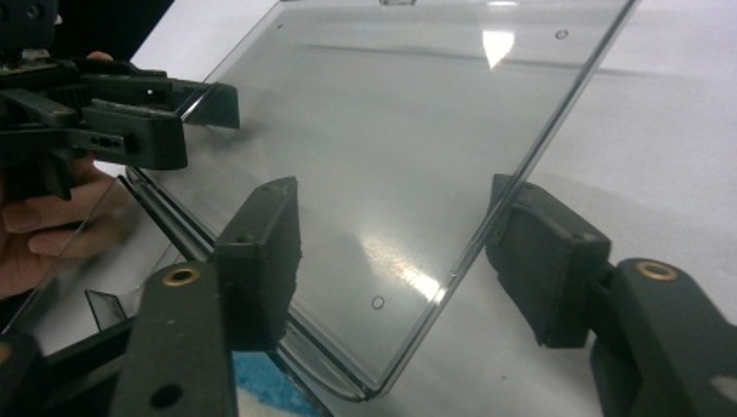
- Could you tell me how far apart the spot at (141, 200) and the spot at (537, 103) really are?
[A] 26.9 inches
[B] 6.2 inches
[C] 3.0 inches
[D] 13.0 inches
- B
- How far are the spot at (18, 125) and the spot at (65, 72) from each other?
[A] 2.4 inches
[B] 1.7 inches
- A
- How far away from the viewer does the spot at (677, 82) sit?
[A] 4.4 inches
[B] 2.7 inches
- A
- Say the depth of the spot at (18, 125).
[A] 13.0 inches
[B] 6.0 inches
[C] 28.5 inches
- B
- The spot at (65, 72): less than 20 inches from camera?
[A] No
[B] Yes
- B
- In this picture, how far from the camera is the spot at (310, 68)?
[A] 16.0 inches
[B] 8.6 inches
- B
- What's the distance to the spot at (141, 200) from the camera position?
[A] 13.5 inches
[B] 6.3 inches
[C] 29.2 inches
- B
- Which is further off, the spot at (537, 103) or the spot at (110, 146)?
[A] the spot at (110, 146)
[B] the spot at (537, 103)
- A
